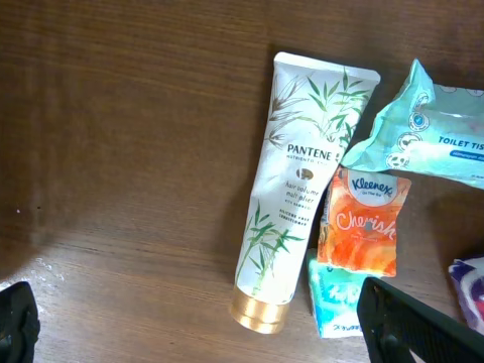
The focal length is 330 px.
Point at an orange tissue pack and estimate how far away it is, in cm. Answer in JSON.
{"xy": [367, 195], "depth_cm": 23.9}
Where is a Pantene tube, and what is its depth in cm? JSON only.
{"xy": [323, 90], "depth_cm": 23.4}
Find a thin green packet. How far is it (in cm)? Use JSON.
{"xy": [446, 132], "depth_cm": 21.0}
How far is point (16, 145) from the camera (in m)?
0.298
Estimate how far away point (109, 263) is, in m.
0.317
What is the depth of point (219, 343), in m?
0.323
